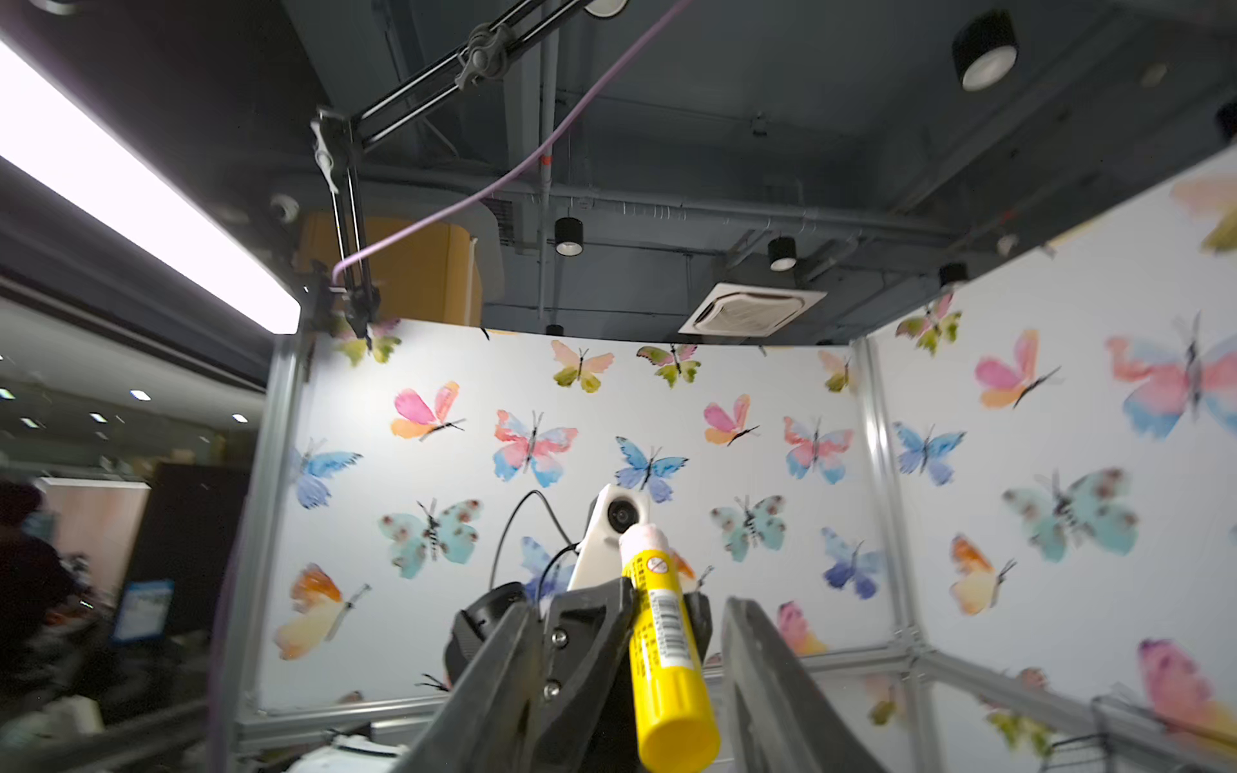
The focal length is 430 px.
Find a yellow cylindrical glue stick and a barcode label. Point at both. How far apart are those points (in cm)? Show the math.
Yellow cylindrical glue stick: pixel (676, 726), depth ≈ 12.5 cm
Barcode label: pixel (663, 600), depth ≈ 16.4 cm
Difference in the image plane ≈ 1.6 cm
Depth difference = 16.4 − 12.5 = 3.9 cm
Total distance = √(difference in the image plane² + depth difference²) = √(1.6² + 3.9²) = 4.2 cm
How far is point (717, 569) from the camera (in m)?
0.76
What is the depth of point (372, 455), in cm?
67.0
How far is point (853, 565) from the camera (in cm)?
79.6
